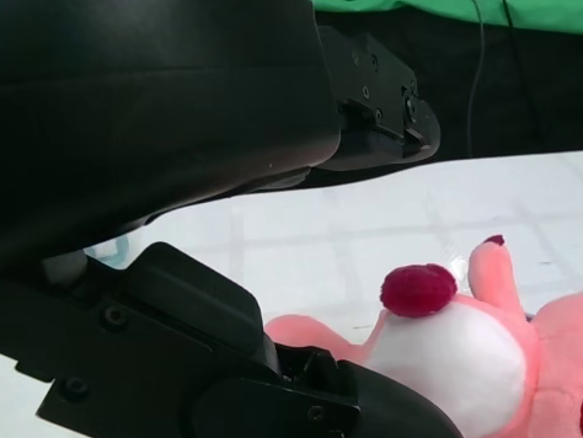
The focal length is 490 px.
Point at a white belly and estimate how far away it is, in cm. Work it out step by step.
Position in the image: (455, 356)
Opposite edges: (395, 316), (518, 407)
Span in the image = √((518 - 395)² + (407 - 316)²) = 153 px
Physical span ≈ 6.8 cm
Depth = focal length × physical span / span in the image = 490 × 6.8 / 153 = 21.8 cm
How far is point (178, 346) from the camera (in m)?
0.087
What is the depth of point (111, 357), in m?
0.082
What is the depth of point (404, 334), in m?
0.227
